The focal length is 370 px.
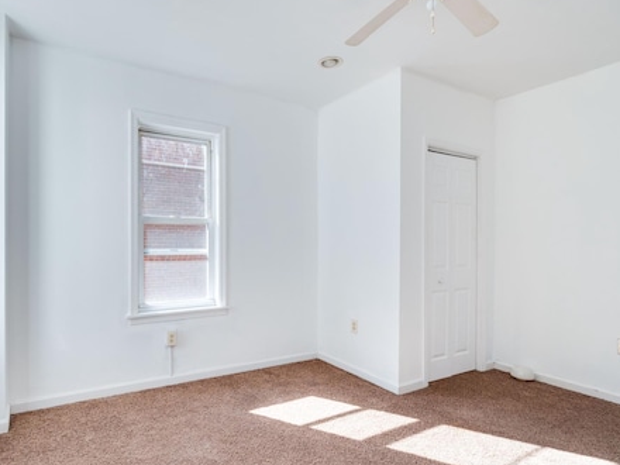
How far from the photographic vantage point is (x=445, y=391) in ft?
10.5

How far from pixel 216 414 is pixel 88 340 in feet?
3.70

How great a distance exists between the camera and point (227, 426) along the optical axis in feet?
7.67

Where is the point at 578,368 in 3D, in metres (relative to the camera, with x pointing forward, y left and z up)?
(3.37, -2.17, -1.14)

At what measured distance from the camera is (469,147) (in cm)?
375

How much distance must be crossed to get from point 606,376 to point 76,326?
4102mm

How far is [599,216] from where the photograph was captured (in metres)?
3.35

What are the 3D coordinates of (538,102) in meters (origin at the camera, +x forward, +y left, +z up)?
(3.72, -1.97, 1.13)

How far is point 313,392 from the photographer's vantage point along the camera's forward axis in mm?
2988

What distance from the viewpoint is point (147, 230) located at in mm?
2983

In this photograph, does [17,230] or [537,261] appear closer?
[17,230]

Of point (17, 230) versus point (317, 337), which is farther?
point (317, 337)

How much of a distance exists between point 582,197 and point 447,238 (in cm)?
105

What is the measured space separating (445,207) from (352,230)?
832mm

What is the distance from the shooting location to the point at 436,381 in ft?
11.2

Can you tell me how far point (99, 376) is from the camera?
2.61 m

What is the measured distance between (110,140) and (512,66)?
3.18 m

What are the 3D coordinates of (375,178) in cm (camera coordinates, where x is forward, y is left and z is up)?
(340, -53, 46)

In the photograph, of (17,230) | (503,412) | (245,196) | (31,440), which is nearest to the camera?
(31,440)

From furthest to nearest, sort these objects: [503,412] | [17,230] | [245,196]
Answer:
[245,196] > [503,412] > [17,230]

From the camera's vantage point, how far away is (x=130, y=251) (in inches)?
109

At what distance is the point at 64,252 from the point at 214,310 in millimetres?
1303

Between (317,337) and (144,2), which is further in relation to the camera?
(317,337)
